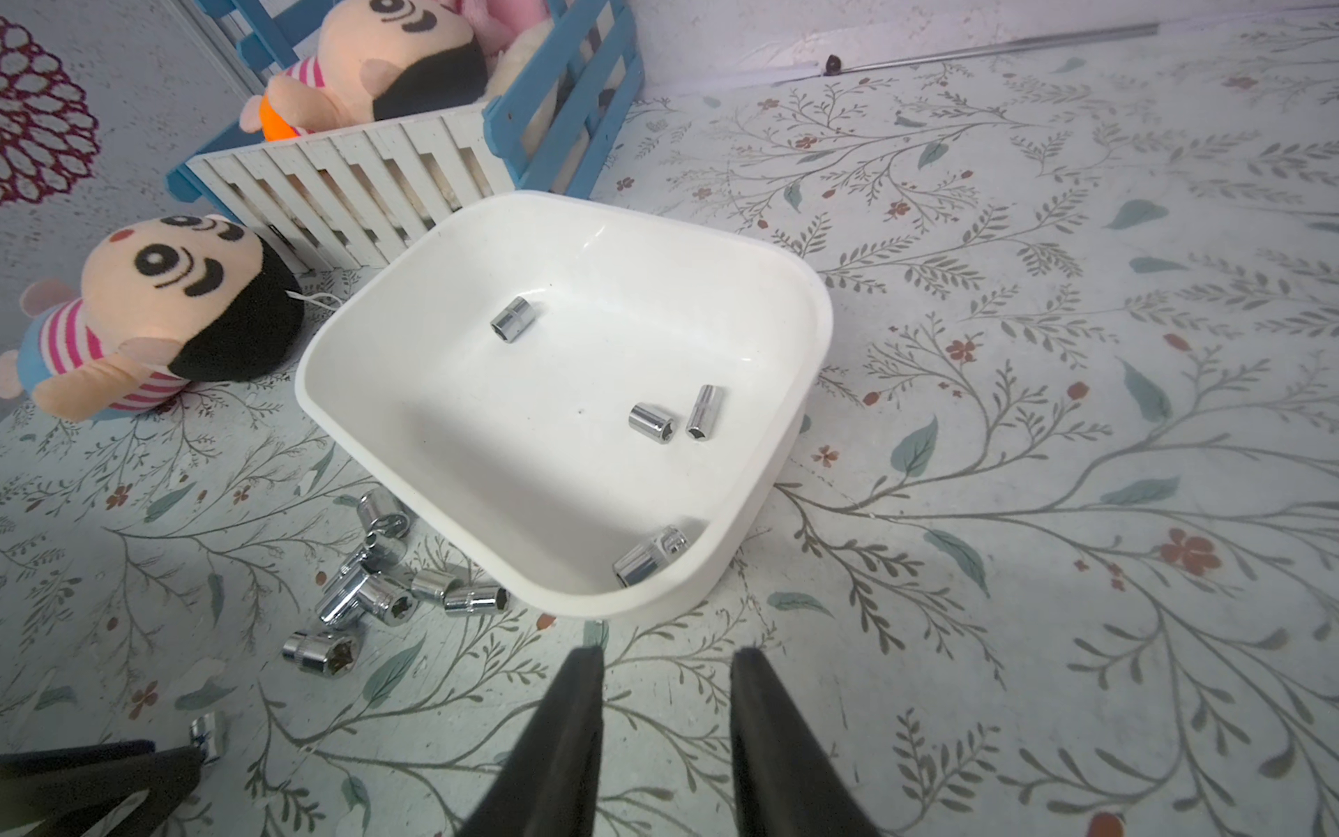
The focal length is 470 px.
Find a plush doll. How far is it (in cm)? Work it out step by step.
Position in the image: (183, 312)
Edges: (115, 232), (167, 399)
Size in the image = sqrt((167 - 115)^2 + (399 - 232)^2) = 175 px
True size: about 11.6 cm
Distance = focal length * true size / size in the image = 470 * 11.6 / 175 = 31.2 cm
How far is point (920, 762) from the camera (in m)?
0.154
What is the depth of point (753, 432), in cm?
23.1
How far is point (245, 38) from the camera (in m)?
0.408
